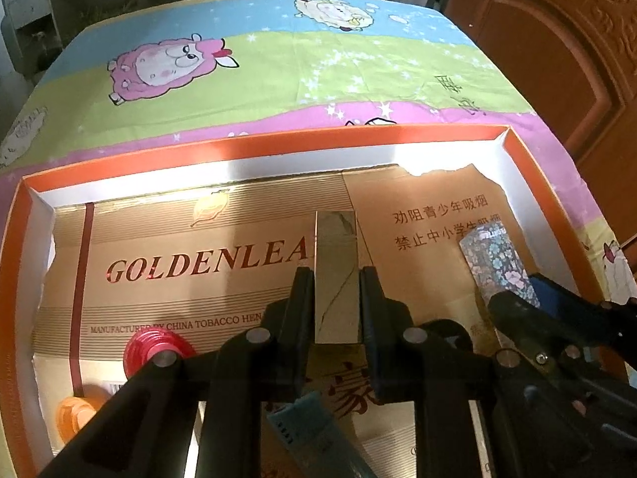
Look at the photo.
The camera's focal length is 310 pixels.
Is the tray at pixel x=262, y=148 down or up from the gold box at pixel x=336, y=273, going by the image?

up

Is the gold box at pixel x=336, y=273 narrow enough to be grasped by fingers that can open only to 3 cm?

yes

